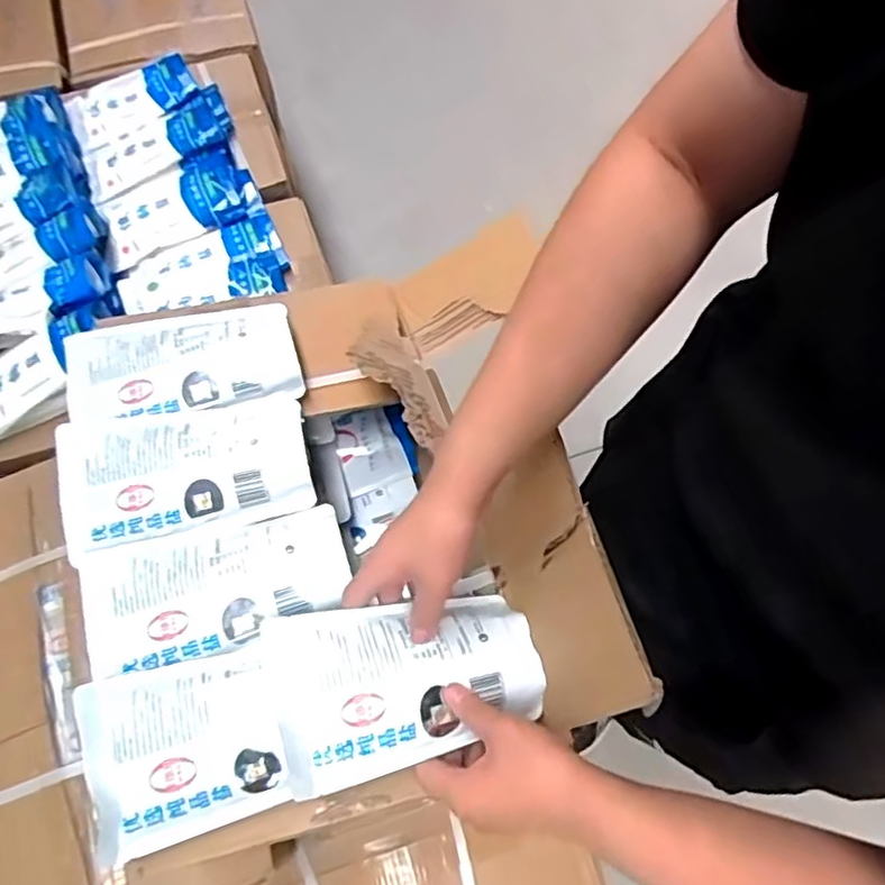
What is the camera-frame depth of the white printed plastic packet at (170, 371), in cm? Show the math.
Opposite edges: (67, 380), (296, 349)
Physical size parallel to the image plane ≈ 20.8 cm
Apparent size = √((296 - 67)² + (380 - 349)²) = 231 px
Focal length ≈ 700 px
Distance from the camera = focal length × physical size / apparent size = 700 × 20.8 / 231 = 63.0 cm
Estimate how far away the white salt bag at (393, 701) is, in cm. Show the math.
Opposite edges: (275, 714), (542, 661)
Physical size parallel to the image plane ≈ 20.0 cm
Apparent size = √((542 - 275)² + (714 - 661)²) = 272 px
Distance from the camera = focal length × physical size / apparent size = 700 × 20.0 / 272 = 51.5 cm
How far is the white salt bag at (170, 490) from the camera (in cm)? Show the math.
Opposite edges: (58, 497), (306, 453)
Physical size parallel to the image plane ≈ 21.1 cm
Apparent size = √((306 - 58)² + (497 - 453)²) = 252 px
Distance from the camera = focal length × physical size / apparent size = 700 × 21.1 / 252 = 58.6 cm
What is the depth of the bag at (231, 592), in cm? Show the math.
Opposite edges: (83, 621), (348, 559)
Physical size parallel to the image plane ≈ 21.4 cm
Apparent size = √((348 - 83)² + (621 - 559)²) = 272 px
Distance from the camera = focal length × physical size / apparent size = 700 × 21.4 / 272 = 55.1 cm
